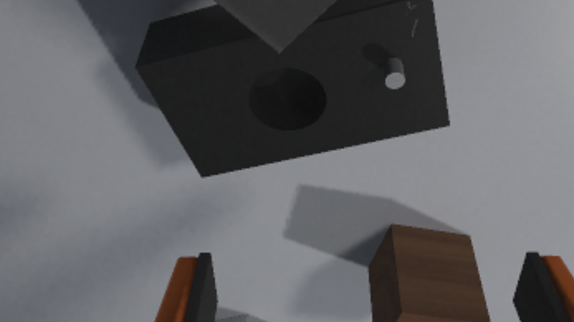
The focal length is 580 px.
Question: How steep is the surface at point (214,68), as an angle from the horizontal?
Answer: ~0 deg

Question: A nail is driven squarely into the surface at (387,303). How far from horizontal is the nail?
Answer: ~0 deg

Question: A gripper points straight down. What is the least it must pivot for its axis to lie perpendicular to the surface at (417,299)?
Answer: ~90 deg

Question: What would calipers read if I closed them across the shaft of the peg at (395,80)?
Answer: ~0.2 in

